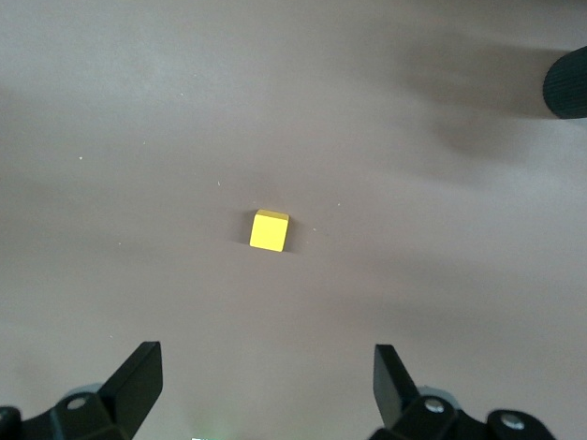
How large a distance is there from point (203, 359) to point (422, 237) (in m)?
0.433

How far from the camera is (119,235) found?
0.597 meters

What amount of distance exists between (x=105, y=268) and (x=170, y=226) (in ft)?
0.455

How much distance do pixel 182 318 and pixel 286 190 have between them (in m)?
0.288

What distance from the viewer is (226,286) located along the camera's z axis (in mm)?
612

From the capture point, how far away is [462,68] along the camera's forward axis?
1.741 ft

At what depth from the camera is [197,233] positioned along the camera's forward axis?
59.4 centimetres

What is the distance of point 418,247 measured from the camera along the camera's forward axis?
23.17 inches

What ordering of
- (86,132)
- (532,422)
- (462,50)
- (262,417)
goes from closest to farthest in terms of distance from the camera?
(532,422)
(462,50)
(86,132)
(262,417)

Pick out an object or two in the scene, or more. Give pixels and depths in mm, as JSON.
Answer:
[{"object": "yellow block", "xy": [270, 229], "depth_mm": 539}]

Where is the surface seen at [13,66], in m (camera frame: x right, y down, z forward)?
(-0.423, -0.231, 0.546)

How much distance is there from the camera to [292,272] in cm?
60.4

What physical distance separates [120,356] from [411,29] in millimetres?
719

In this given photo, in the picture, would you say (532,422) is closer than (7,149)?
Yes

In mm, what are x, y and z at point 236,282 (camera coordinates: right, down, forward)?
(-96, 105, 609)

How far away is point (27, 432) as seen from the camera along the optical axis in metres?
0.101

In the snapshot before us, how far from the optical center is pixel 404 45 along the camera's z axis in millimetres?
526

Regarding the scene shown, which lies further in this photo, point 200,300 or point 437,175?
point 200,300
